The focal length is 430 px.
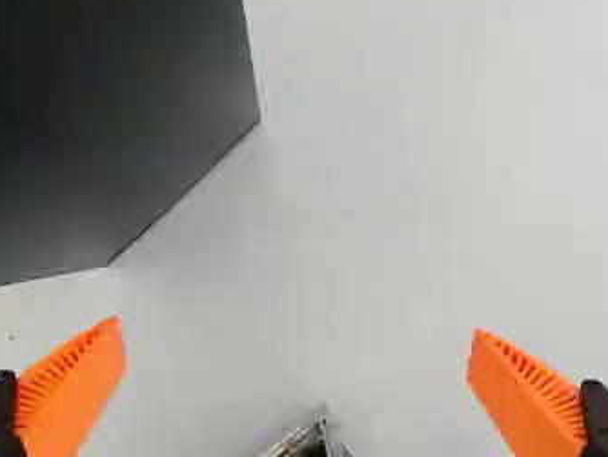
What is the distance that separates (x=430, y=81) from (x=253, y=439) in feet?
2.854

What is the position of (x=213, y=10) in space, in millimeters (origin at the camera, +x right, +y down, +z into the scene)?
(-89, -213, 434)

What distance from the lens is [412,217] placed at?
3.171 feet

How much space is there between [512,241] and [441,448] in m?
0.481

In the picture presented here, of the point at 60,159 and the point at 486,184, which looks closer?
the point at 60,159

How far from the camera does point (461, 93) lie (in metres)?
0.989

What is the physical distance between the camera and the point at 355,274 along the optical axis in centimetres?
94.9

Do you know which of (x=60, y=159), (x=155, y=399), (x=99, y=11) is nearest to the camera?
(x=99, y=11)

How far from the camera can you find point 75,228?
1.993 ft

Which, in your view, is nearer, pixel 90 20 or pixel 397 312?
pixel 90 20

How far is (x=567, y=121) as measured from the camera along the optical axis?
0.999 metres

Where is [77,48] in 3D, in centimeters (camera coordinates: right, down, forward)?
(-16.8, -13.3, 32.6)

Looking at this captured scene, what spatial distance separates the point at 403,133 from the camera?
976mm

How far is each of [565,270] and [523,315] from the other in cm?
14.2

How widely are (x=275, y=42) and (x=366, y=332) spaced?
66.5cm

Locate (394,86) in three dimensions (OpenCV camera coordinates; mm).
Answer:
(198, -311, 980)

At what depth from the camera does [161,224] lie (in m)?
0.924

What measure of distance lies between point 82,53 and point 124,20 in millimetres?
41

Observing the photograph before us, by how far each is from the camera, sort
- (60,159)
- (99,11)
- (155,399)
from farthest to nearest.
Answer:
(155,399), (60,159), (99,11)

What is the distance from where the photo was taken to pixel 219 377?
0.914 m

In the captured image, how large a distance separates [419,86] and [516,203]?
338mm

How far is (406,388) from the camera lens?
36.91 inches

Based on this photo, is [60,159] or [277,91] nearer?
[60,159]
